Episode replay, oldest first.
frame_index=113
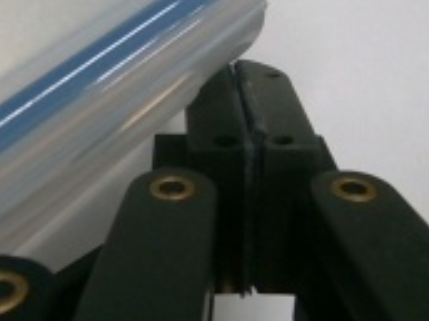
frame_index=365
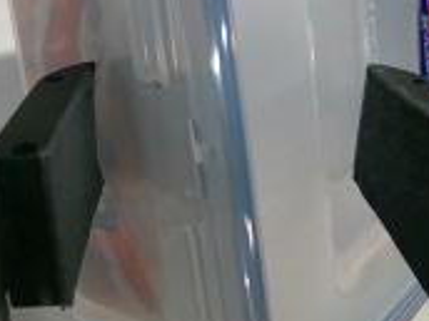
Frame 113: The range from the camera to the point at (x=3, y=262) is 7 cm.
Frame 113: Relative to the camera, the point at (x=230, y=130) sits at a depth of 9 cm.
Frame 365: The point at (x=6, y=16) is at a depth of 17 cm.
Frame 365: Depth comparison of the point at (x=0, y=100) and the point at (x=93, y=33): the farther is the point at (x=0, y=100).
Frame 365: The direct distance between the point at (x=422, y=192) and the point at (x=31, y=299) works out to 6 cm.
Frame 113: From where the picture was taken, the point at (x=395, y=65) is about 17 cm away.
